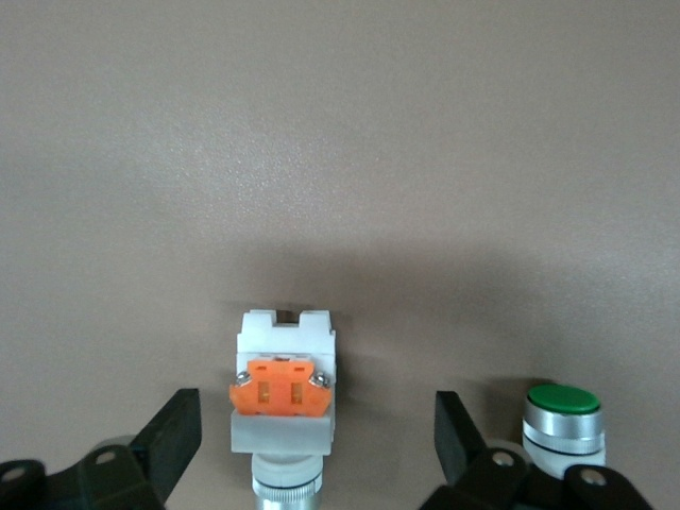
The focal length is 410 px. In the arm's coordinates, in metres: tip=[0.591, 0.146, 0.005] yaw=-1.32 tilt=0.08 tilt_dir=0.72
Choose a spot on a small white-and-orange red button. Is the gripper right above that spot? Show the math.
Small white-and-orange red button: at (283, 389)
Where the gripper would land: (317, 415)
Gap right in the picture ~ -0.012 m
Gap up in the picture ~ 0.015 m
Picture right, in the arm's axes = (cos(yaw), sin(yaw)) = (cos(-1.32), sin(-1.32)) = (0.248, -0.969)
Picture up, in the arm's axes = (-sin(yaw), cos(yaw)) = (0.969, 0.248)
Move = gap right * picture right + gap up * picture up = -0.012 * (0.248, -0.969) + 0.015 * (0.969, 0.248) = (0.012, 0.015) m
Goal = tip + move = (0.591, 0.146) + (0.012, 0.015) = (0.603, 0.161) m
Distance to move = sqrt(0.012**2 + 0.015**2) = 0.019 m
Lined up (within 0.02 m)? 0.019 < 0.02, so yes
